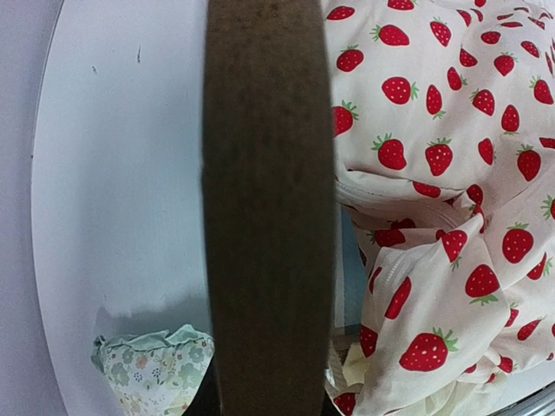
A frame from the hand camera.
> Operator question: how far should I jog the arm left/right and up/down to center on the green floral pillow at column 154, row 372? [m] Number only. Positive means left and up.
(0.107, -0.154)
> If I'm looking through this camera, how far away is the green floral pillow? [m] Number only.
0.231
